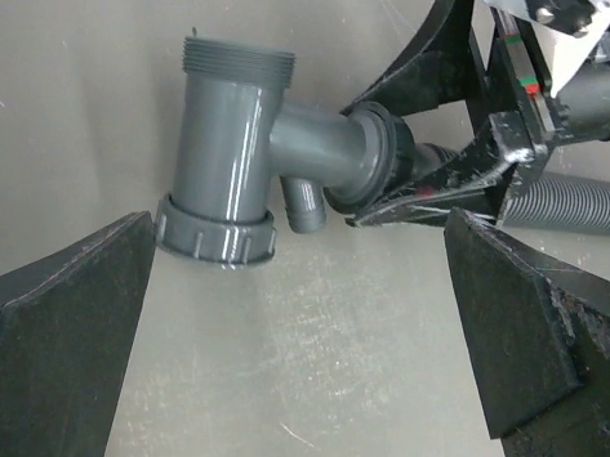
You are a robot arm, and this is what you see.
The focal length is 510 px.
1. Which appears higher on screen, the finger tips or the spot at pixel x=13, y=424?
the finger tips
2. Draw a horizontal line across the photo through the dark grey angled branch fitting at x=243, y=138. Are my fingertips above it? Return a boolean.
false
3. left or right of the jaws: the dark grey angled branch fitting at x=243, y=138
left
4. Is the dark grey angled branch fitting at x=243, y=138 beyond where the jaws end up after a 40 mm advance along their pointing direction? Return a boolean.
true
